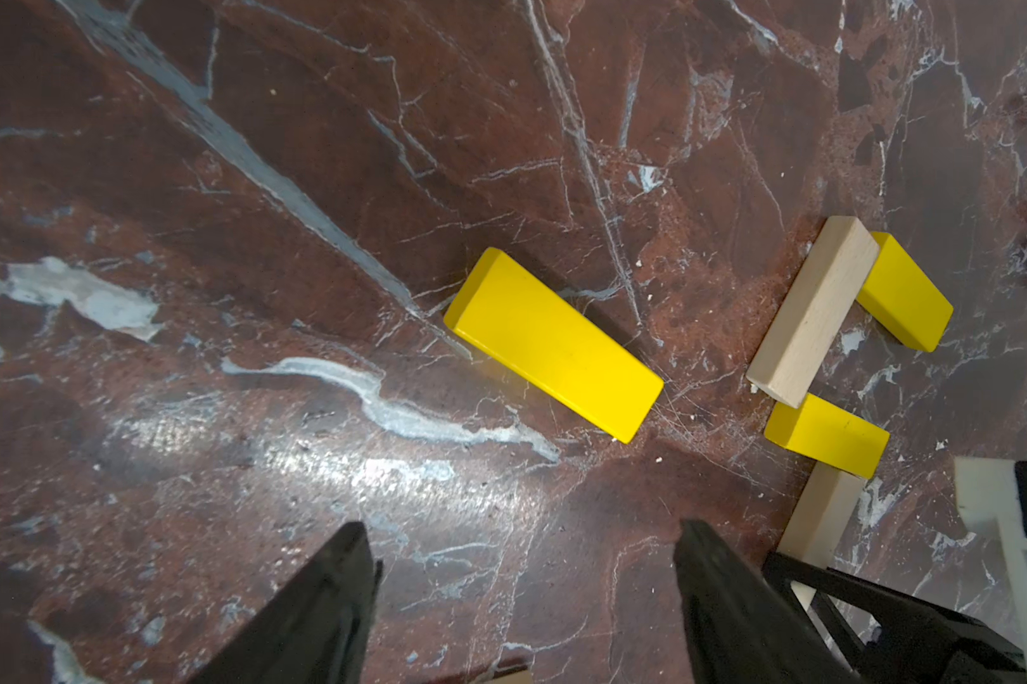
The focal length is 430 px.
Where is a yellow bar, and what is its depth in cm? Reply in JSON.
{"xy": [820, 432], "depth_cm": 22.9}
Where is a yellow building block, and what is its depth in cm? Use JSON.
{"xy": [508, 315], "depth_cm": 14.5}
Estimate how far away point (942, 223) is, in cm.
26.3
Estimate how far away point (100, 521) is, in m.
0.123
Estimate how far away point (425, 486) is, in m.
0.161
